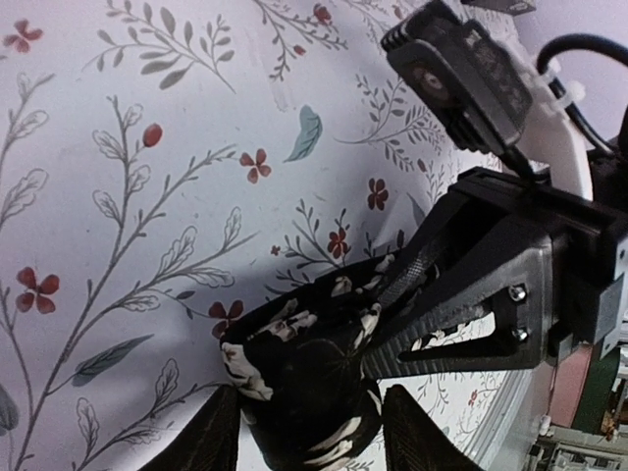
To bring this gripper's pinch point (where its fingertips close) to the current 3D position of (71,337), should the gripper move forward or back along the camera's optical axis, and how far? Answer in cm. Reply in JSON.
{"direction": "back", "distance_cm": 1.8}

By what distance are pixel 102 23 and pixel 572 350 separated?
0.683 ft

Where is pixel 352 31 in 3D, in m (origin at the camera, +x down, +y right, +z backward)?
(-0.104, 0.022, -0.153)

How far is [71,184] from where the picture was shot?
0.253 feet

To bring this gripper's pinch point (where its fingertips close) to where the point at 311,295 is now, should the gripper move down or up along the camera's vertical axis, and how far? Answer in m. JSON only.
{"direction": "up", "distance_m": 0.027}

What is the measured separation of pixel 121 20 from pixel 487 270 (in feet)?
0.479

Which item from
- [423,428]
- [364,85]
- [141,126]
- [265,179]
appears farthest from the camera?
[364,85]

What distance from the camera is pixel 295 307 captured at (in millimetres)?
116

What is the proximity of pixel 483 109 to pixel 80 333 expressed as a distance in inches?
5.35

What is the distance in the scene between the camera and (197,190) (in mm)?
103

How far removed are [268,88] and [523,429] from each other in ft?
2.202

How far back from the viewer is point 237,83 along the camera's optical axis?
11.2cm

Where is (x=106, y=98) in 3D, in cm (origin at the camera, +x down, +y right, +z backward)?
(-4.0, -6.1, -8.2)

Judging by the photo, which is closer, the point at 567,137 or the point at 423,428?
the point at 423,428

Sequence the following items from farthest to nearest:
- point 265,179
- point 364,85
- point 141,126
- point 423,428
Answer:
point 364,85
point 265,179
point 141,126
point 423,428

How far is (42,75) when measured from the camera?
0.224 ft

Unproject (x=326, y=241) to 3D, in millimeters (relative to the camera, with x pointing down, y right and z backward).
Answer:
(5, 6, -139)

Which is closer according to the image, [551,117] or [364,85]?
[551,117]

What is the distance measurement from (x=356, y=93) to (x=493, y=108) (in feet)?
0.261

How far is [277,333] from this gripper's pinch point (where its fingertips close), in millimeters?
24

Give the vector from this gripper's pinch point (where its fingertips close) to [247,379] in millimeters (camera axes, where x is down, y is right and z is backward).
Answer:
(-9, -19, 4)

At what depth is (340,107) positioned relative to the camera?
0.145m

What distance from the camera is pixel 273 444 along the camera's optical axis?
9.0 centimetres

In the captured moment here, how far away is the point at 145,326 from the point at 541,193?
0.491ft

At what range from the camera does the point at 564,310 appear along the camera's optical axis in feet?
0.326

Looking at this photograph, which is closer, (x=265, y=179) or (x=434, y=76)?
(x=434, y=76)

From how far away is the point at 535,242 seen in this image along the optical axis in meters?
0.091
